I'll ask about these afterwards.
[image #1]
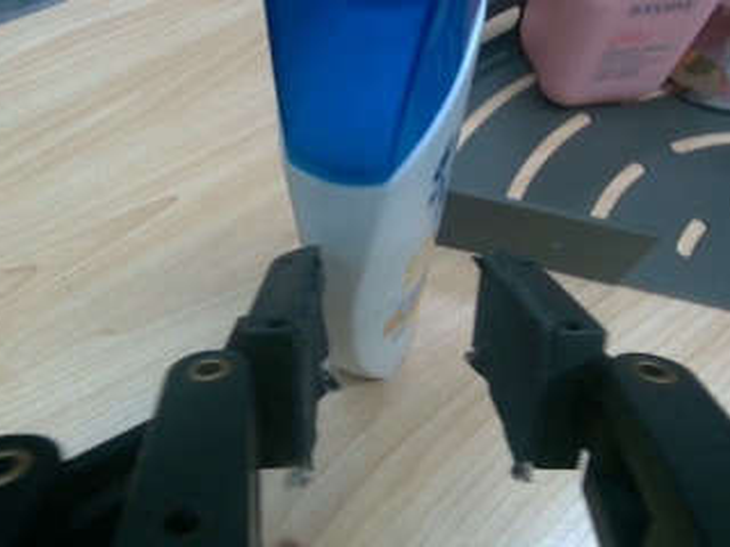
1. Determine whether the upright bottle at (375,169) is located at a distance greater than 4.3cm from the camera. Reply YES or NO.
YES
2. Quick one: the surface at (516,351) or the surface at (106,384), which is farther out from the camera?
The surface at (106,384), it's more distant.
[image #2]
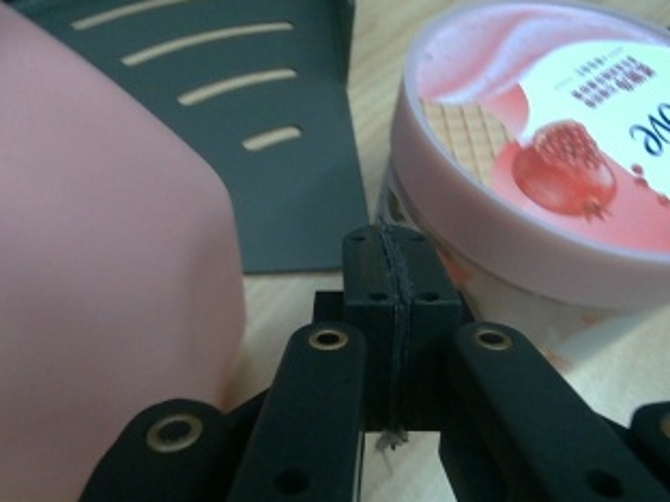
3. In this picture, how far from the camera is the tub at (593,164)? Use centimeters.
That's 10.4cm.
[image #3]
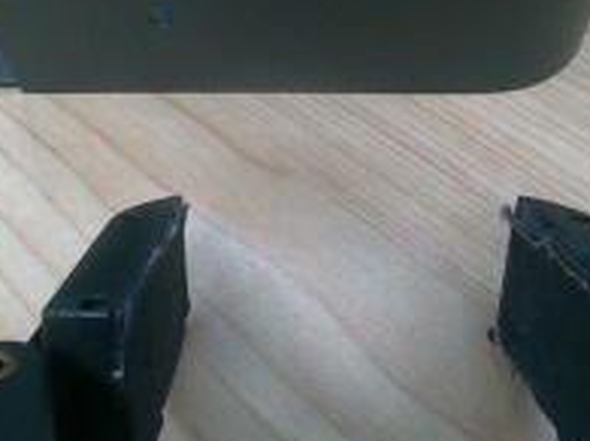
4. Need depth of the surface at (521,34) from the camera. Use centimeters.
Around 12.2cm.
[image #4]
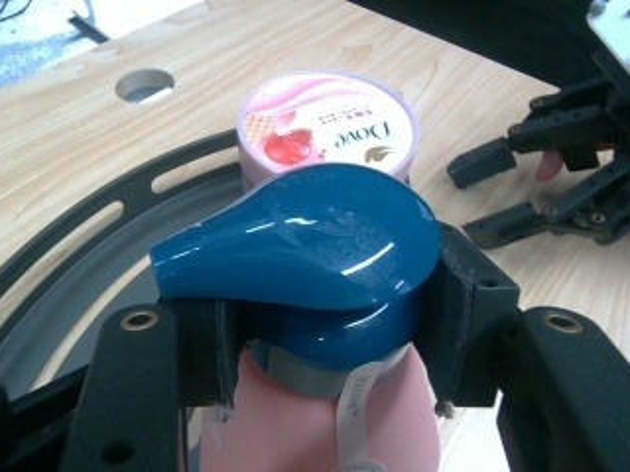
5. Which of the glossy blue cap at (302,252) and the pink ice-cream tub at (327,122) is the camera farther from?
Looks like the pink ice-cream tub.
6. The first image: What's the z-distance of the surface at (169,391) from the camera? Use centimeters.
Approximately 6.8cm.
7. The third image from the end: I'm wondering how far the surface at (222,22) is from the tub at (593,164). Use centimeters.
About 21.2cm, straight-line.
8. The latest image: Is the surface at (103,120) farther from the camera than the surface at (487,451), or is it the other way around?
The surface at (103,120) is more distant.
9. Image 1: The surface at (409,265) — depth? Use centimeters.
It's roughly 13.6cm from the lens.
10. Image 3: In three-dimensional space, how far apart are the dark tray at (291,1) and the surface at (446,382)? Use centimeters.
approx 6.8cm
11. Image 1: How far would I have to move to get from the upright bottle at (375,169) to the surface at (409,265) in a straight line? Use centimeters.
My estimate is 4.8cm.
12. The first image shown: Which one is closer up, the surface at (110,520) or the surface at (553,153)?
It's the surface at (110,520).
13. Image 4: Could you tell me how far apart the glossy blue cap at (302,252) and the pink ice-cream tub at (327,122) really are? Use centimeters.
~16.4cm
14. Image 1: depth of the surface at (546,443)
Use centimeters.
I'd say 8.3cm.
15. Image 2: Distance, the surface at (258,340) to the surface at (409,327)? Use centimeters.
Around 8.0cm.
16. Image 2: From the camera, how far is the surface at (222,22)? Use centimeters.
Its depth is about 24.8cm.
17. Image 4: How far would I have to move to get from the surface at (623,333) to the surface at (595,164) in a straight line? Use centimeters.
Close to 10.8cm.
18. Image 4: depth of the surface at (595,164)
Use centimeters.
The surface at (595,164) sits about 28.7cm away.
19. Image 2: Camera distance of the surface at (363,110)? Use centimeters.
It's 21.7cm away.
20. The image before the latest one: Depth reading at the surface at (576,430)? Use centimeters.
Depth: 7.5cm.
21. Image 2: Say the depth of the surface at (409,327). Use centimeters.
Maybe 7.9cm.
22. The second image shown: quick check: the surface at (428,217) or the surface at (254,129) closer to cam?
The closer one is the surface at (428,217).
